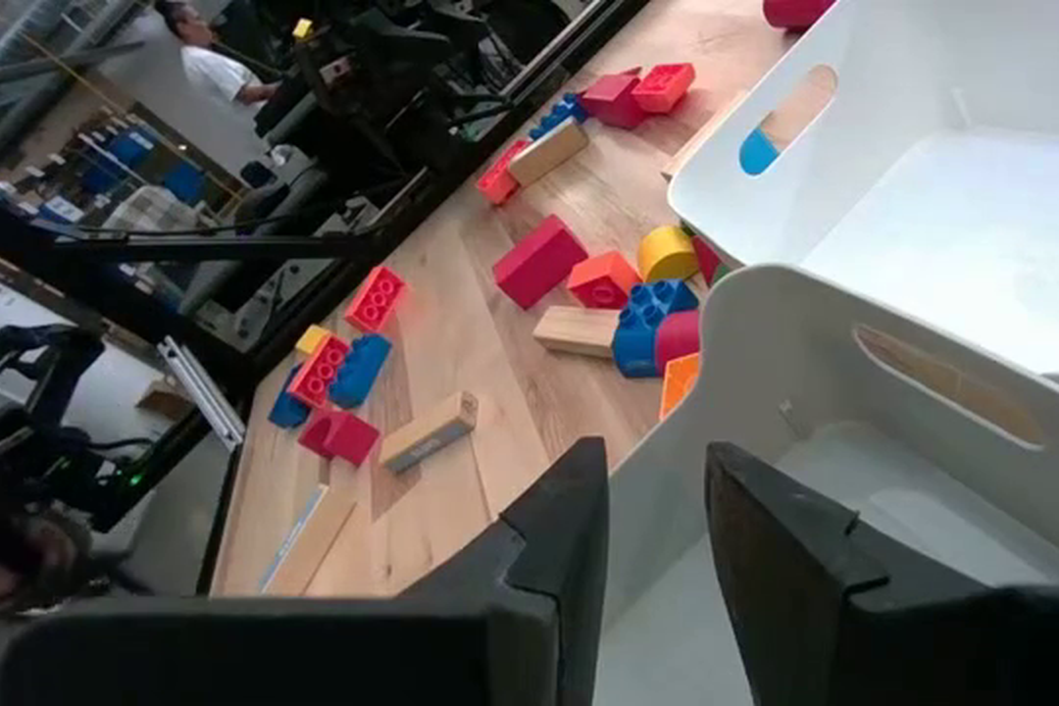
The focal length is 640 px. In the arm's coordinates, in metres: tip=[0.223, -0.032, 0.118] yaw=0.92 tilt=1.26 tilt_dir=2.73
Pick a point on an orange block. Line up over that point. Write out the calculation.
Orange block: at (603, 281)
Where the gripper would land: (899, 682)
Error right in the image ≈ -0.083 m
Error up in the image ≈ 0.227 m
Image right, in the arm's axes = (cos(yaw), sin(yaw)) = (cos(0.92), sin(0.92)) = (0.606, 0.796)
Image up, in the arm's axes = (-sin(yaw), cos(yaw)) = (-0.796, 0.606)
Move = error right × image right + error up × image up = -0.083 × (0.606, 0.796) + 0.227 × (-0.796, 0.606) = (-0.231, 0.071) m
Goal = tip + move = (0.223, -0.032) + (-0.231, 0.071) = (-0.008, 0.039) m
Length of the move = √((-0.231)² + 0.071²) = 0.242 m
Lined up before moving (within 0.02 m)? 0.242 ≥ 0.02, so no
